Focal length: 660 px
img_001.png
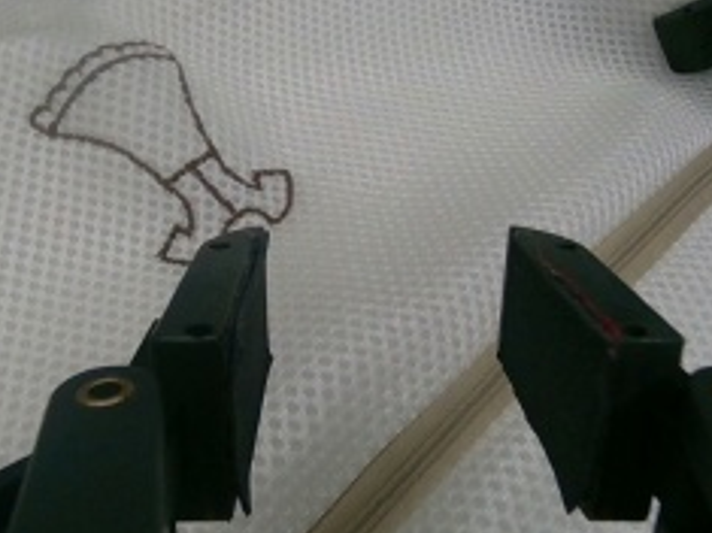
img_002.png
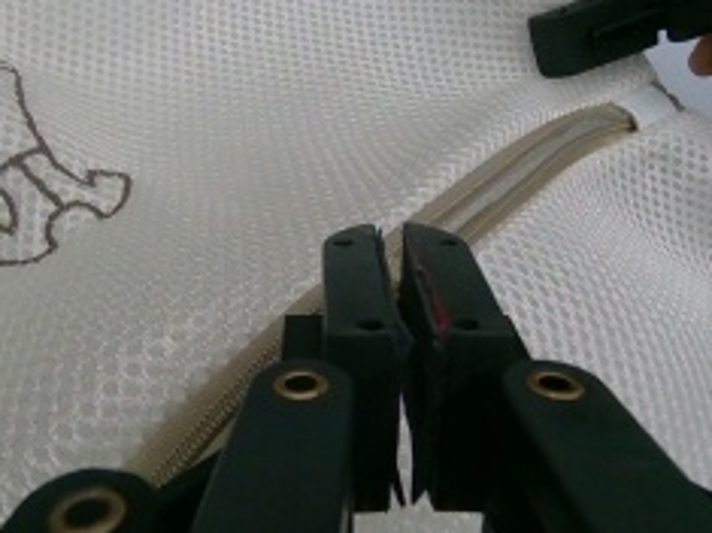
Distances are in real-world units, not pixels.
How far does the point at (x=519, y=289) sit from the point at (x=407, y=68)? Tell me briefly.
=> My estimate is 10.8 cm.
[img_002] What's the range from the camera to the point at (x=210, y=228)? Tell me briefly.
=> About 18.9 cm from the camera.
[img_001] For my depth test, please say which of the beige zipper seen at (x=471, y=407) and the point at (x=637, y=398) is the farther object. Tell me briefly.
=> That would be the beige zipper seen at (x=471, y=407).
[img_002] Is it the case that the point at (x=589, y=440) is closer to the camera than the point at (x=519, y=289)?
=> Yep
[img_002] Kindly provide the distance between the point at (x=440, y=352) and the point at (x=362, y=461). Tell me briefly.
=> I get 1.7 cm.
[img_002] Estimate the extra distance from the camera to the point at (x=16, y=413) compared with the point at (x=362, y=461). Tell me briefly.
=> by 4.8 cm
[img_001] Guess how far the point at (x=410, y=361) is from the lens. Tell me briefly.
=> I'd say 16.9 cm.
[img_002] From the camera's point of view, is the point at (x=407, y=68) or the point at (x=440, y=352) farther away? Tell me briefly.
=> It would be the point at (x=407, y=68).
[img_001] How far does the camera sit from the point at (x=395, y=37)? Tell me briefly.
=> Roughly 23.8 cm from the viewpoint.
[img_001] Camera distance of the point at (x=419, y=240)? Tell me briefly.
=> Its depth is about 19.6 cm.
